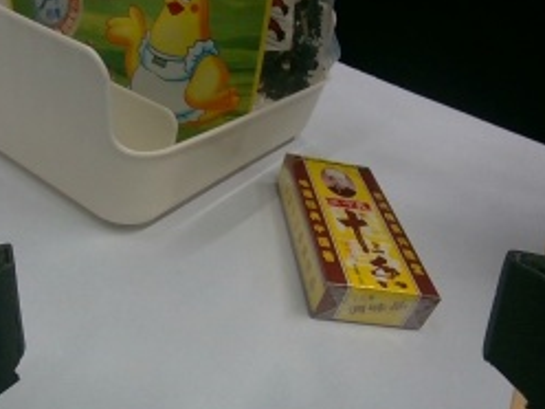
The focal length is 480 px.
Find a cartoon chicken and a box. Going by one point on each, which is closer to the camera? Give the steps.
Cartoon chicken: pixel (174, 64), depth ≈ 24.7 cm
Box: pixel (368, 286), depth ≈ 21.9 cm
Compare the depths: 21.9 < 24.7
Answer: box
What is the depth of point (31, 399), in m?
0.17
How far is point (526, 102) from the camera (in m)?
0.59
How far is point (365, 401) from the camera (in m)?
0.20
